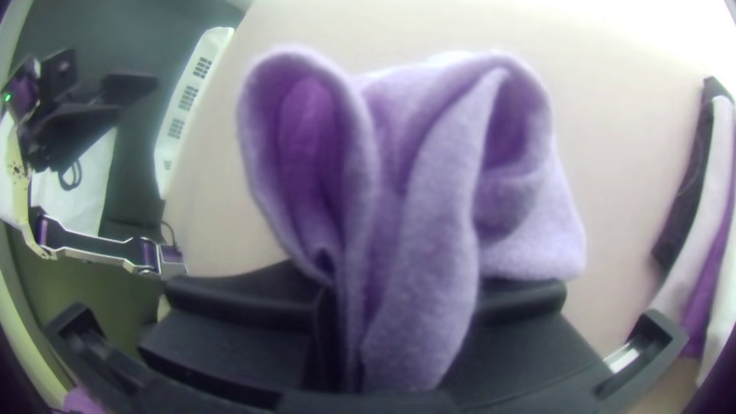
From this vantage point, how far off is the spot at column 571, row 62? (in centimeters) The spot at column 571, row 62 has a depth from the camera of 15.3 cm.
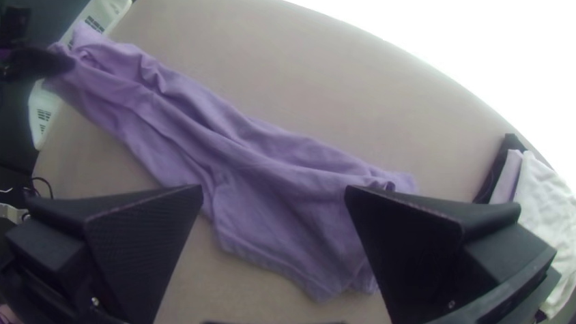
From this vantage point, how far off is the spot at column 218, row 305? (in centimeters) The spot at column 218, row 305 has a depth from the camera of 26.6 cm.
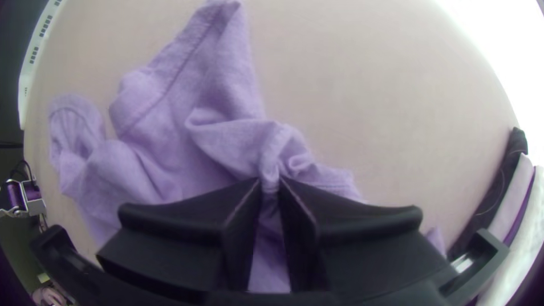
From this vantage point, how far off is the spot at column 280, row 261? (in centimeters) The spot at column 280, row 261 has a depth from the camera of 12.4 cm.
